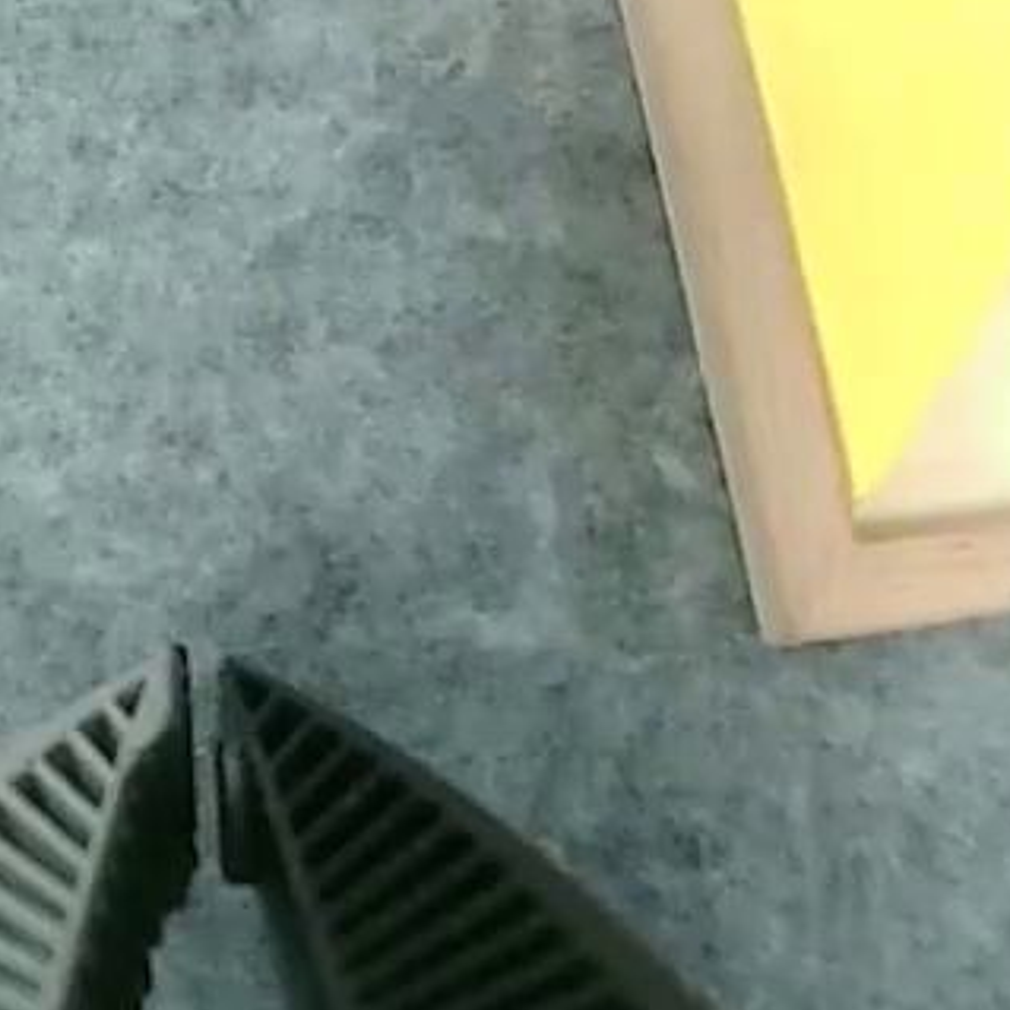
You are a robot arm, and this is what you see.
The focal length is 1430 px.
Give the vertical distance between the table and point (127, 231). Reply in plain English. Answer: Measured up from the table, point (127, 231) is at 0.0 centimeters.
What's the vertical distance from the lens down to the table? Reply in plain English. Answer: The camera is 15.3 centimeters above the table.
